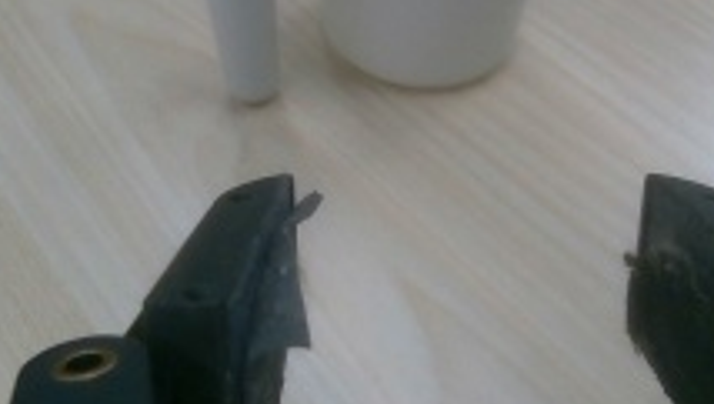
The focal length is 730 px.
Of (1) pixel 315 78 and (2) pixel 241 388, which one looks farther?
(1) pixel 315 78

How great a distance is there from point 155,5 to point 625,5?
0.179 meters

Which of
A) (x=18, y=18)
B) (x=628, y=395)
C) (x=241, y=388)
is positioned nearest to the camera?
(x=241, y=388)

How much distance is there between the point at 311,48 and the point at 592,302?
130 mm

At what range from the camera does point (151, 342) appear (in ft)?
0.234

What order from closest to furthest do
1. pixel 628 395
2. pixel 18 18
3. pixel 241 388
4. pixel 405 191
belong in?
pixel 241 388 < pixel 628 395 < pixel 405 191 < pixel 18 18

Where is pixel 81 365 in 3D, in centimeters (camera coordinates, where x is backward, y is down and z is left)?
(-7.0, 1.5, 2.6)

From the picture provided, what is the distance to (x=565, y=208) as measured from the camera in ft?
0.699

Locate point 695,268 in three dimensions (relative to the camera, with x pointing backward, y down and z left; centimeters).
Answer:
(-8.5, 0.8, -4.1)

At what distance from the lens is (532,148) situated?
22.8 cm

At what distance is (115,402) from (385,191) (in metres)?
0.157

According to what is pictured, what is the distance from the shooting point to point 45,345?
184mm

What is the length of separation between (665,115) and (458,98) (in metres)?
0.070

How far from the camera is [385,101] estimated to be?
240 mm

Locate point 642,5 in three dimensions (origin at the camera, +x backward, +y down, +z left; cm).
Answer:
(-27.5, -7.7, -11.2)

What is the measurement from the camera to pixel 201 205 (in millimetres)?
211

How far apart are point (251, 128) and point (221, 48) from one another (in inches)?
1.05

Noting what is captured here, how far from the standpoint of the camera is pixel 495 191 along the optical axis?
0.217 meters

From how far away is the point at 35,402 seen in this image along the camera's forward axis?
6.4 centimetres

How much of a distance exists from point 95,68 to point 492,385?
0.545 ft

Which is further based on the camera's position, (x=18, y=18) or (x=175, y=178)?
(x=18, y=18)

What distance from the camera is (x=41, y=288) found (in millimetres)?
195
